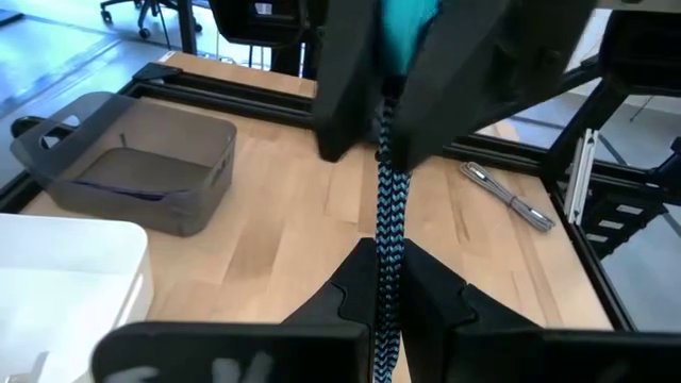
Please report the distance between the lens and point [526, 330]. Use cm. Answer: 3.8 centimetres from the camera.
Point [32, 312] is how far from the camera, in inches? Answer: I'd say 12.0 inches.
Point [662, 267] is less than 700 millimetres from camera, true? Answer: no
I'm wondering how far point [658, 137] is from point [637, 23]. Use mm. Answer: About 3653 millimetres, straight-line.
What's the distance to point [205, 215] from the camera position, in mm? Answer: It's 395 millimetres away.
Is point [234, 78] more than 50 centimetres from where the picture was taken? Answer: yes
